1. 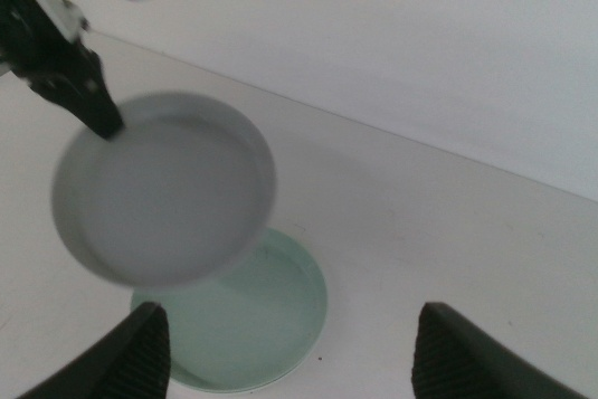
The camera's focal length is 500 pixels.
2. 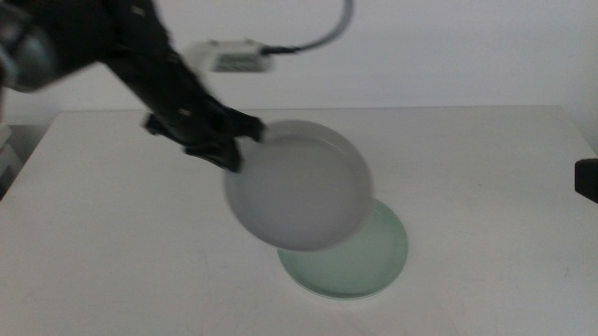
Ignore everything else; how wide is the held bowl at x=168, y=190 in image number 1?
Approximately 18.8cm

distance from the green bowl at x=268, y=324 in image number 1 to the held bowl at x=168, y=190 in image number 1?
Approximately 15.7cm

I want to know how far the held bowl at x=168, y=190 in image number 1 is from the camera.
Approximately 44.2cm

